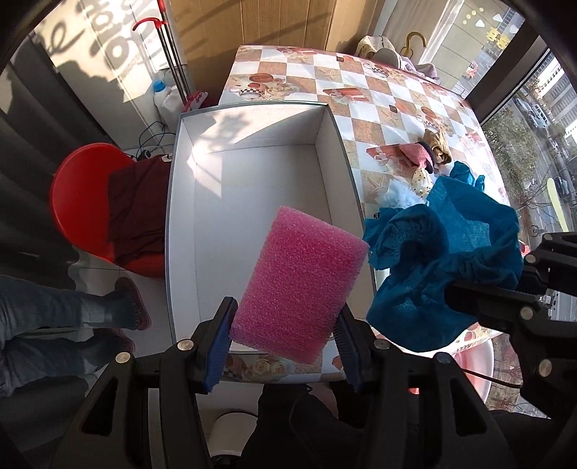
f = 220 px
From the camera's point of view, is the white box at 252,202 or the surface at 329,385 farther away?
a) the surface at 329,385
b) the white box at 252,202
-> a
Tell me how far into the scene the pink sponge at 299,292 sits, measured from the camera.
a) 3.9 inches
b) 2.4 inches
c) 1.5 inches
-> a
What's the camera depth reading for the surface at 331,287?
a) 1.0 inches
b) 7.8 inches
c) 3.9 inches
d) 2.0 inches
-> c
Tell me the distance between the camera and the surface at 306,110.
a) 42.5 inches
b) 10.5 inches
c) 21.1 inches
-> b
What's the depth to the bench at 379,101?
a) 10.4 inches
b) 15.4 inches
c) 7.1 inches
-> b
